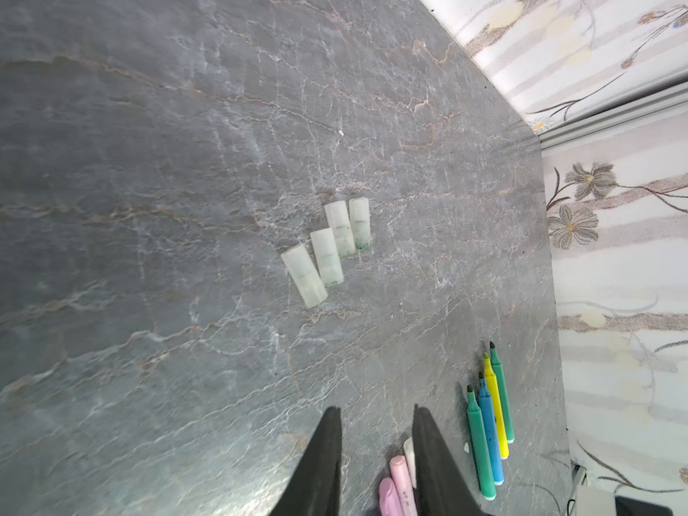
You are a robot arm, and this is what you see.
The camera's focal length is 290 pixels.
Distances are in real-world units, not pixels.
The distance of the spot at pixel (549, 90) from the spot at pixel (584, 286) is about 0.412 m.
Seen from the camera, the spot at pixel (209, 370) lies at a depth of 0.157 m.
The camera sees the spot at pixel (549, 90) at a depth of 0.525 m.
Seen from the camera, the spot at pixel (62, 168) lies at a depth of 0.132 m.
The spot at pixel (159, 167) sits 0.152 m from the camera.
